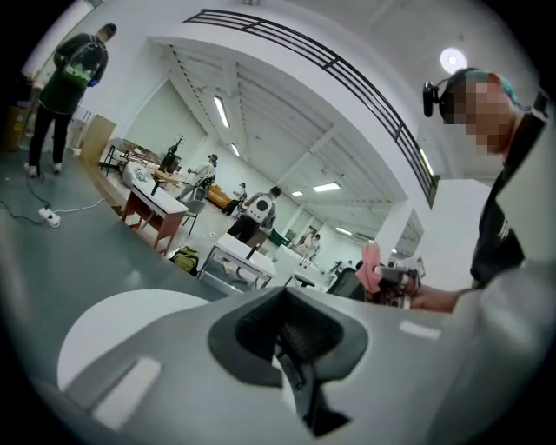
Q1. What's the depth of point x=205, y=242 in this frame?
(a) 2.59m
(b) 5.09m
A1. a

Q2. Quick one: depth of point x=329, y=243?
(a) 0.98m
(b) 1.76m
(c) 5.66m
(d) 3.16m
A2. c

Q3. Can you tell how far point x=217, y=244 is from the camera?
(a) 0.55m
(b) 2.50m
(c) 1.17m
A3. c

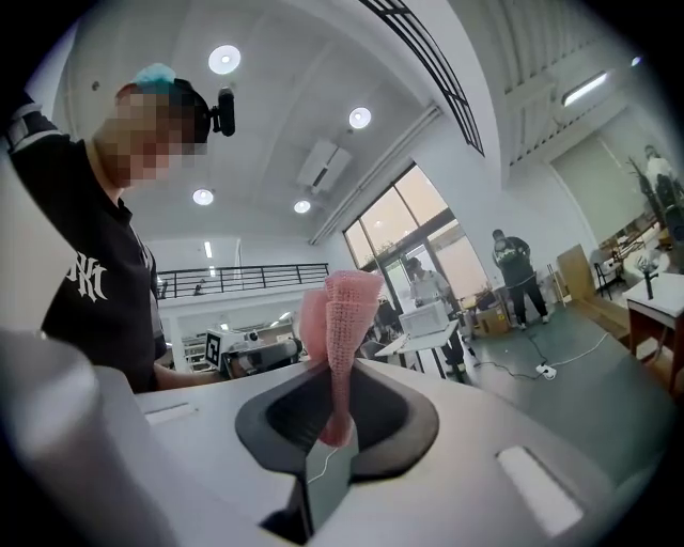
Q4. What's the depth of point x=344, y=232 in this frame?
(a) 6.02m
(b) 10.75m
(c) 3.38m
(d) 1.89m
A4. a

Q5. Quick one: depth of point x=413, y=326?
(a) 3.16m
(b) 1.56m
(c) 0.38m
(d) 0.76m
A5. b

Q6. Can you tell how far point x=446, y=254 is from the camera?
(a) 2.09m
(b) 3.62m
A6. b

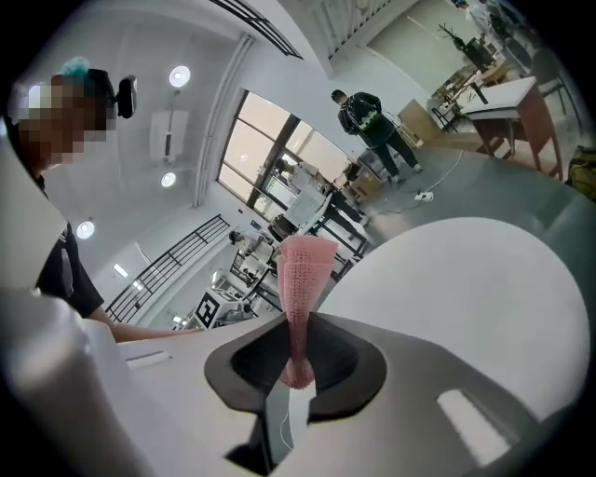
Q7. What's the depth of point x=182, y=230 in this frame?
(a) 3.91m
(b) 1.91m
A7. a

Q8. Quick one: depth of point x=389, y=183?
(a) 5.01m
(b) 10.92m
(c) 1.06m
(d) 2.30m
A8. d

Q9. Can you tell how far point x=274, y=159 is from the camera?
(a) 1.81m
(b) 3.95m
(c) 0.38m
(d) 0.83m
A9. b

